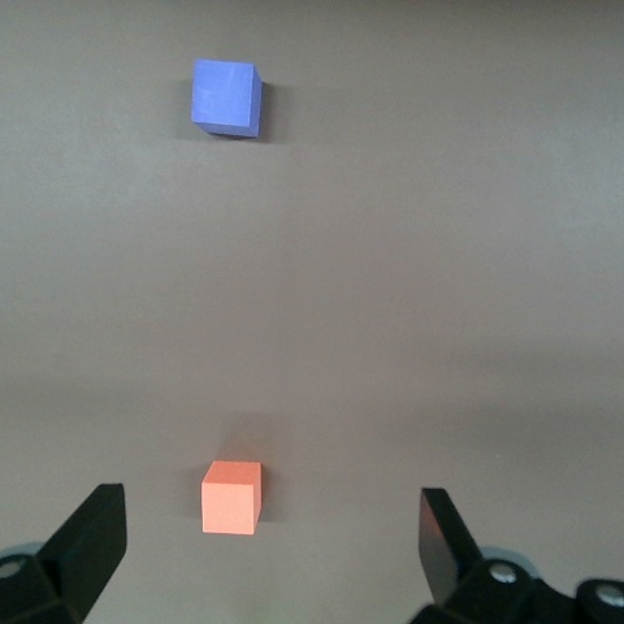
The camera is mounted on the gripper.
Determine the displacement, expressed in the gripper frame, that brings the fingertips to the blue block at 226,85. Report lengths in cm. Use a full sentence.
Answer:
The hand-frame displacement from the fingertips to the blue block at 226,85 is 6.9 cm to the left, 24.7 cm up and 36.7 cm forward.
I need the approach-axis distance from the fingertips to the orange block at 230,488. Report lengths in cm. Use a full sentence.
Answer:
Looking down the gripper's axis, the fingertips are behind the orange block at 230,488 by 39.4 cm.
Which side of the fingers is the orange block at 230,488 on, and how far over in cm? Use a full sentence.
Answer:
Compared with the fingertips, the orange block at 230,488 sits off to the side by 7.7 cm to the left.
